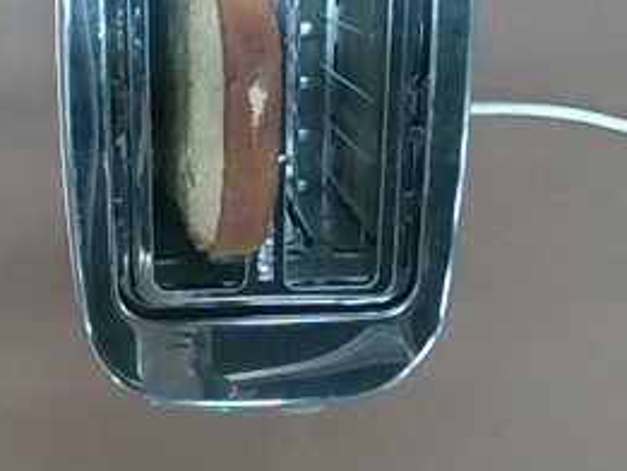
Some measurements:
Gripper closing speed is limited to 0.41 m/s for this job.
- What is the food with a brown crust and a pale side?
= Bread
- What depth does the camera see pixel column 608, row 440 at (centimeters)? Leave out the unit.
= 64.0
- What's the camera's distance to the toaster at column 118, row 90 (centimeters)? Leave out the unit.
= 33.7
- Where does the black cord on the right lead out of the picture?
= The cord leaving the picture on the right is white, not black.
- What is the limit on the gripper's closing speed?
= The gripper's closing speed is limited to 0.41 m/s.
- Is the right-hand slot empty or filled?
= Empty
- How far would I have to move to get from the toaster at column 118, row 90 to pixel column 380, row 102 in a straight line (centimeters)? Leave out the unit.
= 10.1
